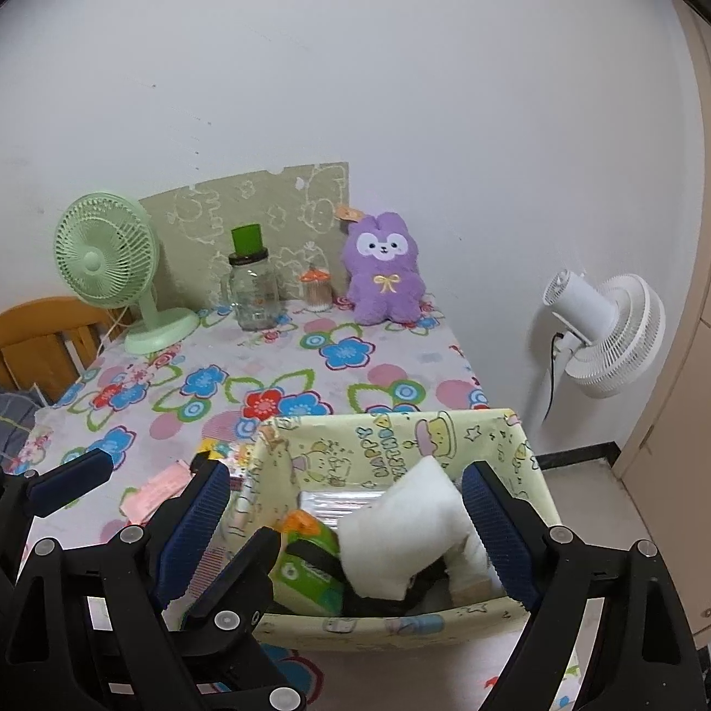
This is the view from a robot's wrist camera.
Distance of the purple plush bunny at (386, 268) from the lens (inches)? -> About 21.6 in.
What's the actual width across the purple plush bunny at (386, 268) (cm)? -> Looks like 12.6 cm.
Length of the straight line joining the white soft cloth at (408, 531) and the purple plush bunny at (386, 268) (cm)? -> ~45.5 cm
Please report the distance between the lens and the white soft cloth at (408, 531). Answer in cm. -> I'd estimate 19.0 cm.
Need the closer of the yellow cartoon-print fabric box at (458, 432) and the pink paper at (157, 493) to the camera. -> It's the yellow cartoon-print fabric box.
